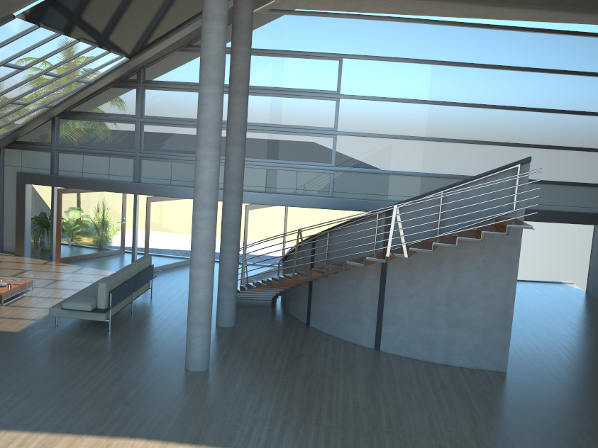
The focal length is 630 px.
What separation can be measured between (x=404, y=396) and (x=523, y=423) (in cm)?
166

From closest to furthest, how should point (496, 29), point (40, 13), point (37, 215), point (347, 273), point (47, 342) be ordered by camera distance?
1. point (40, 13)
2. point (47, 342)
3. point (347, 273)
4. point (496, 29)
5. point (37, 215)

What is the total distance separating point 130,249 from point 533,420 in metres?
13.0

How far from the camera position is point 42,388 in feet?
28.7

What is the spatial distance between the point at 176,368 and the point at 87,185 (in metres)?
7.85

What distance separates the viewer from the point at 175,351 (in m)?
10.6

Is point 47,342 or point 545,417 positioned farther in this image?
point 47,342

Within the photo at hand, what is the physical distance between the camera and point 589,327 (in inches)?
548

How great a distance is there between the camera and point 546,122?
1583cm

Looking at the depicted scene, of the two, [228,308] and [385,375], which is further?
[228,308]

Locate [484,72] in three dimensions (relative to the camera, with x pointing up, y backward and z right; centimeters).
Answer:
(373, -1553, 457)

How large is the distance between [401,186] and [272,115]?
12.1 ft

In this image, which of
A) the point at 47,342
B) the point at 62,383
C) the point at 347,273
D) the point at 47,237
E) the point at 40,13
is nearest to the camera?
the point at 62,383

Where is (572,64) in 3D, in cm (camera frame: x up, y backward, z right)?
(397, -1571, 678)

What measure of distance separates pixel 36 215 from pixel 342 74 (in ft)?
34.7

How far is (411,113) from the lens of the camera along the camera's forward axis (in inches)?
610

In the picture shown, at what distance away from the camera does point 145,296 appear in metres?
13.8

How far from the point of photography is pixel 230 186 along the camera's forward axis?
11.7 meters

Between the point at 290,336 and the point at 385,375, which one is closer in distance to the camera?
the point at 385,375

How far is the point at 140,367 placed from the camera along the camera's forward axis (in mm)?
9769

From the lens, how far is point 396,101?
1537cm

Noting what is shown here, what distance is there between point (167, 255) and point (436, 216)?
826 centimetres

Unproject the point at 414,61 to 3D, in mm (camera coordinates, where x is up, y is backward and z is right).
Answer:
(3955, -15264, 2806)
